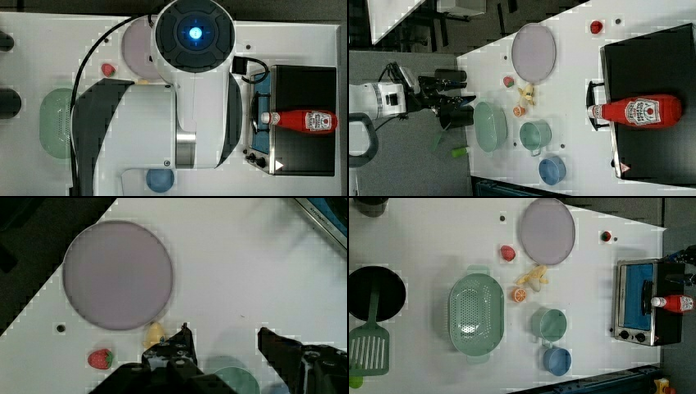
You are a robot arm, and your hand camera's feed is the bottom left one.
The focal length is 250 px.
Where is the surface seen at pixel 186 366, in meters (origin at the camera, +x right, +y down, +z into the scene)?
(0.004, 0.031, 0.108)

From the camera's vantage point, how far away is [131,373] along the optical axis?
0.328 ft

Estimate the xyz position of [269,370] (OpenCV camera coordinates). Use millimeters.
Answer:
(196, 164, 543)

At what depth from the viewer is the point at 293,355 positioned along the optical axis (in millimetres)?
135

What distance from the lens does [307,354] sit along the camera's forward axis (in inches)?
4.92

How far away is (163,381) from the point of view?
10.4 centimetres

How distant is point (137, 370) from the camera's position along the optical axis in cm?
10.2

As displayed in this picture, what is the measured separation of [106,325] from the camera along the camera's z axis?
1.731 feet

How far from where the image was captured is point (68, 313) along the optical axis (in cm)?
54.1

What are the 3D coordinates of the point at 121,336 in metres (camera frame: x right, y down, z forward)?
(-0.121, 0.093, 0.545)

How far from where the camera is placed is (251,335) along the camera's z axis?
0.546m

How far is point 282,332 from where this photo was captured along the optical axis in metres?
0.549
